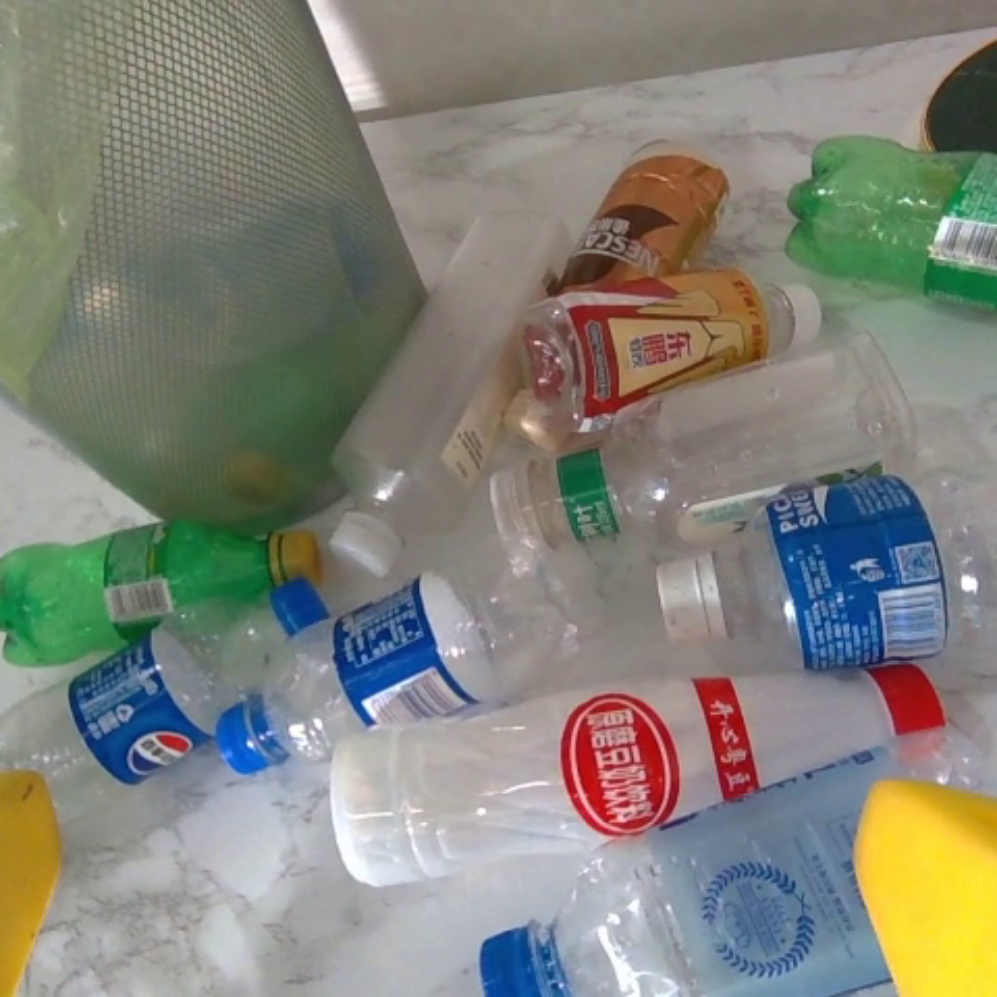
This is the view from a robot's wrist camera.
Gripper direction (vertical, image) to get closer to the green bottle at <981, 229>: up.
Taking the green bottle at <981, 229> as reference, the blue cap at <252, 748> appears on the left side in the photo.
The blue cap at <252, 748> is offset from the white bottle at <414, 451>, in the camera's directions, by 6.6 cm to the left, 12.6 cm down and 3.4 cm back.
